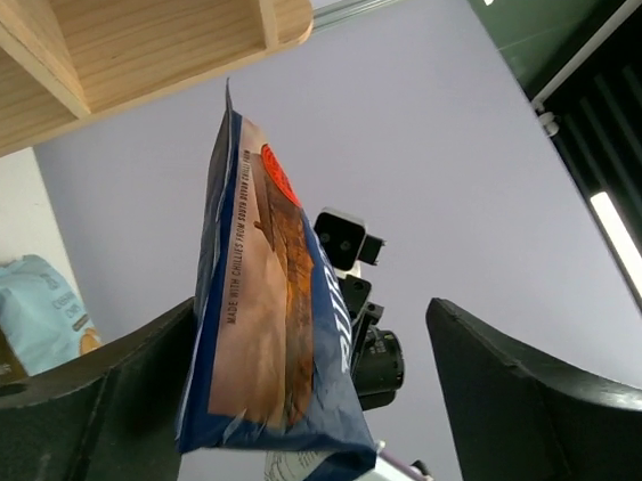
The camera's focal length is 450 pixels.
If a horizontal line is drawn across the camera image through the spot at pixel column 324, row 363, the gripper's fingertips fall above it.
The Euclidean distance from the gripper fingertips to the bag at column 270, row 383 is 4.7 centimeters.
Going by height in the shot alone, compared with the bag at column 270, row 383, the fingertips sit higher.
